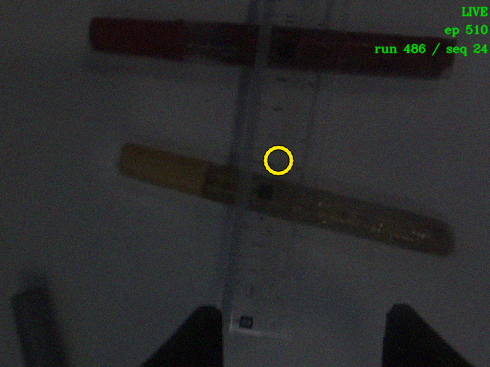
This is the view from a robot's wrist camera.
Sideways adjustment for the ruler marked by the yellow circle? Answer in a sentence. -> The left/right displacement of the ruler marked by the yellow circle relative to the tool tip is 0.9 centimeters left.
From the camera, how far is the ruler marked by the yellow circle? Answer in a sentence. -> Judging by eye, the ruler marked by the yellow circle is 19.9 centimeters from the camera.
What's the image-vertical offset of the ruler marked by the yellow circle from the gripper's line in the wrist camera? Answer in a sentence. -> The gripper-frame vertical offset from the gripper line to the ruler marked by the yellow circle comes out to 1.8 centimeters up.
